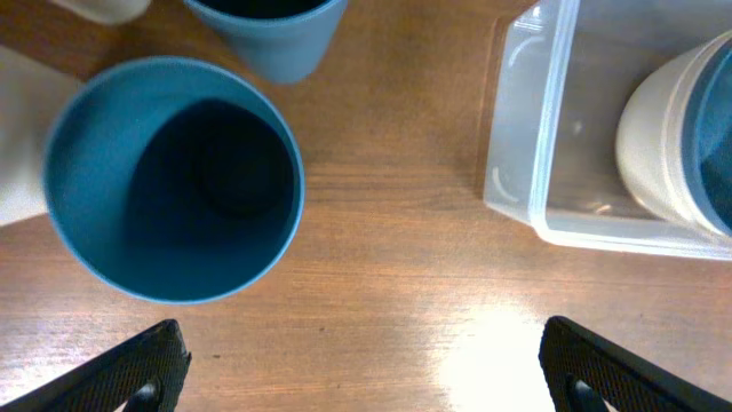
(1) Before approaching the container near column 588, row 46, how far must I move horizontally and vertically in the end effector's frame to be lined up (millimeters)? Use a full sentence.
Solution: It's 201 mm right and 56 mm up in the gripper's frame.
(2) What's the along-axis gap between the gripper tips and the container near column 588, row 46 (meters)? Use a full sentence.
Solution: The axial distance from the jaws to the container near column 588, row 46 is 0.294 m.
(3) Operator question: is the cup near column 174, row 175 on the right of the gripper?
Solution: no
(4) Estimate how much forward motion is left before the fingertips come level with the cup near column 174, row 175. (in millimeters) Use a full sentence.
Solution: To be level with the cup near column 174, row 175, the gripper must still advance 152 mm.
